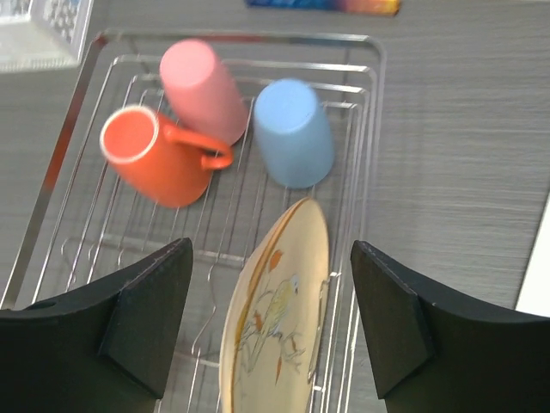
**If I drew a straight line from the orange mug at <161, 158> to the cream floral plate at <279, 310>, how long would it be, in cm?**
That's roughly 16.4 cm.

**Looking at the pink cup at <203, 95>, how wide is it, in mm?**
Approximately 66 mm.

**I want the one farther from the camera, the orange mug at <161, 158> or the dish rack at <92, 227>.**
Looks like the dish rack.

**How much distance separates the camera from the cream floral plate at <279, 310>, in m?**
I'd say 0.262 m.

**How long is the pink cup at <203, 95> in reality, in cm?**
Roughly 11.6 cm.

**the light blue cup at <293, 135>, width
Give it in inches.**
About 2.7 in across.

